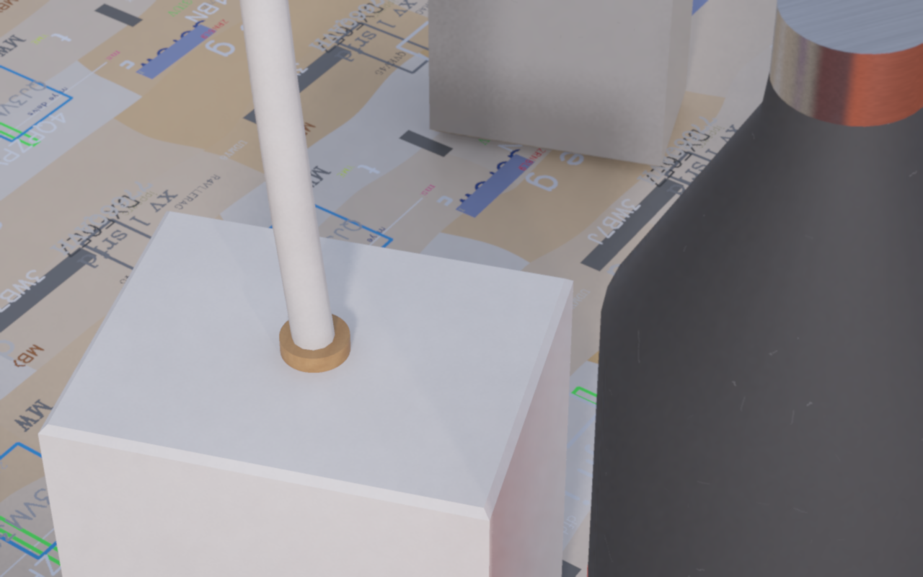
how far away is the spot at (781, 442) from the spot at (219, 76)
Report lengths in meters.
They're about 0.540 metres apart.
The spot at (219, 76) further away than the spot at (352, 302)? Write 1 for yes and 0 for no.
1
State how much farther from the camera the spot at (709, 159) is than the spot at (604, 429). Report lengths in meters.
Just about 0.422 metres.
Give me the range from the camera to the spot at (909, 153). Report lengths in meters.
The camera is 0.420 metres from the spot at (909, 153).
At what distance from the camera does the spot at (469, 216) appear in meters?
0.864 metres.
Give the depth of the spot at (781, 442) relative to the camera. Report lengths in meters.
It's about 0.431 metres away.
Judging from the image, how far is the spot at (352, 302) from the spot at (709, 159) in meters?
They're about 0.309 metres apart.
